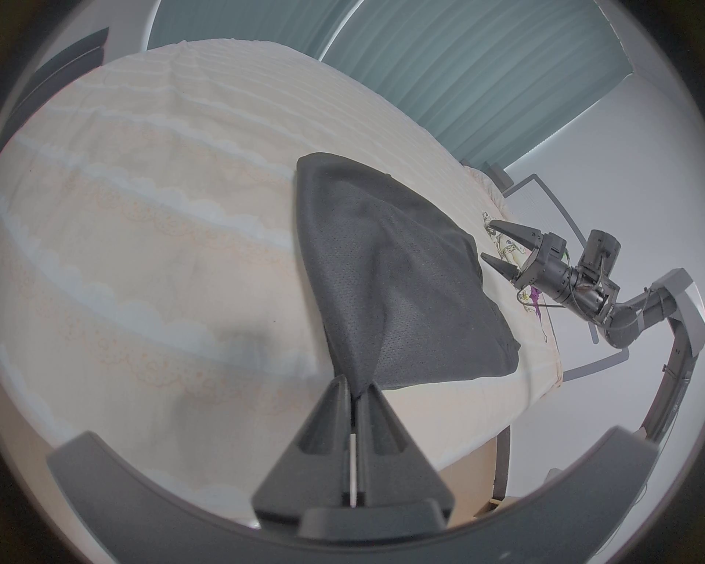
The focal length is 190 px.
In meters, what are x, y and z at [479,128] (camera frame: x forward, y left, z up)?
(1.093, -1.033, 1.247)

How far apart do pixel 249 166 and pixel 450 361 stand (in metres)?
0.24

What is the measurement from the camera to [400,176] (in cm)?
29.2

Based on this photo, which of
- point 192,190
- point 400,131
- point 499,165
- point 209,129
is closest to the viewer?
point 192,190

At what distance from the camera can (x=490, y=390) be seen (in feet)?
0.60

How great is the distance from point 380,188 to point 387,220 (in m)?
0.05

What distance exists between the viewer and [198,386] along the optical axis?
63 mm

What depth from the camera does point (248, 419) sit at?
0.226 ft

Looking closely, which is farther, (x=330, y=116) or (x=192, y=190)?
(x=330, y=116)

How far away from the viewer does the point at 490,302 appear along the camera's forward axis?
265 millimetres

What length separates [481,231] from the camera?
477 mm

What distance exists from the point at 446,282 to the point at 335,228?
125 mm

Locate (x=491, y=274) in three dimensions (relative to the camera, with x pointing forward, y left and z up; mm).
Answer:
(362, -309, 17)

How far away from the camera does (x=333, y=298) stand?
0.11m

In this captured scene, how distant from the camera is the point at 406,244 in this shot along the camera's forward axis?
16.6 cm

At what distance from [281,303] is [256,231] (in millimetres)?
51

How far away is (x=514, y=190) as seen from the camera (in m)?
1.19

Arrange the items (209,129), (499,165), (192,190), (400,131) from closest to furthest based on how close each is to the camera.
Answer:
(192,190) < (209,129) < (400,131) < (499,165)

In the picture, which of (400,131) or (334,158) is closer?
(334,158)

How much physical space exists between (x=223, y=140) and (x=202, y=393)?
195 millimetres

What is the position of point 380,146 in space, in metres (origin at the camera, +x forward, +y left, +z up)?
(0.315, -0.055, 0.261)

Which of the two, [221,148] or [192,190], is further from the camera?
[221,148]

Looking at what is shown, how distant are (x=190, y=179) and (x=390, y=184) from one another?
18.6 cm
